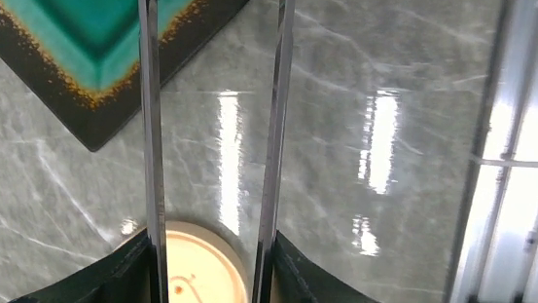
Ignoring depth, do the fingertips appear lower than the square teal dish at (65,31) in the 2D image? yes
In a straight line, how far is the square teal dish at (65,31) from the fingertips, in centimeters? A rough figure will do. 19 centimeters
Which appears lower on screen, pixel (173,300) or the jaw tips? pixel (173,300)
